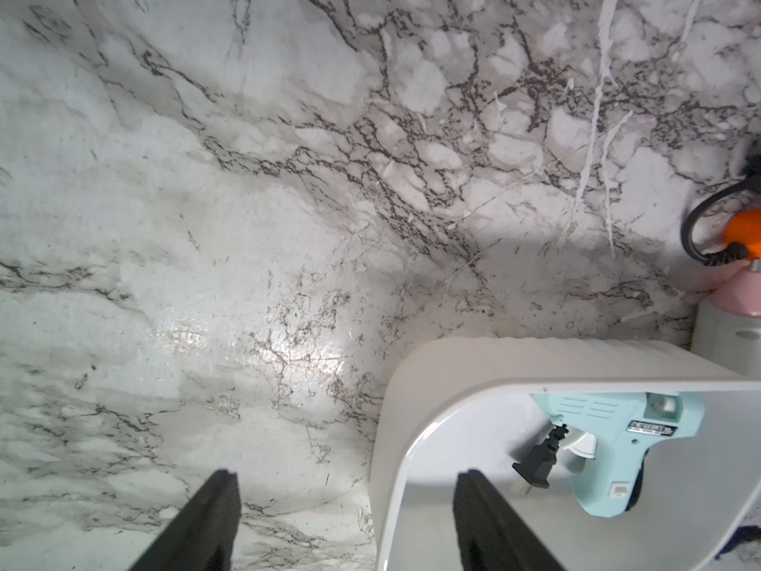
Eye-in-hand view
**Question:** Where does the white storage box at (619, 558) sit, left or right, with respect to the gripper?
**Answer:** Confirmed: right.

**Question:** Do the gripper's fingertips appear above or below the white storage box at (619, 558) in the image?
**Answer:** In the image, the gripper's fingertips are above the white storage box at (619, 558).

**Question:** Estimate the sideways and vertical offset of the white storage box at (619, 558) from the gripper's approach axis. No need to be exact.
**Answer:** Move 0.20 m right and 0.20 m down.

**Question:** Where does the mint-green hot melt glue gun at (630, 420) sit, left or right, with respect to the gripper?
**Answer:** Confirmed: right.

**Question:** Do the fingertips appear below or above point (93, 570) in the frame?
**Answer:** The fingertips appear above point (93, 570) in the frame.

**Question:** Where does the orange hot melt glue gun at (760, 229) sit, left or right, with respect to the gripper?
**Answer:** Confirmed: right.

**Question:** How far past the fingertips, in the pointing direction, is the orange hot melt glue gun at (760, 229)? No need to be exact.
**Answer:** 0.14 m forward.

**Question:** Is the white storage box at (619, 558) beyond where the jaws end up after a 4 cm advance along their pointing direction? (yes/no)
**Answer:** yes

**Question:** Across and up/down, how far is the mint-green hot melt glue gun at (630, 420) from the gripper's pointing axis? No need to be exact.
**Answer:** Go 0.17 m right and 0.08 m down.

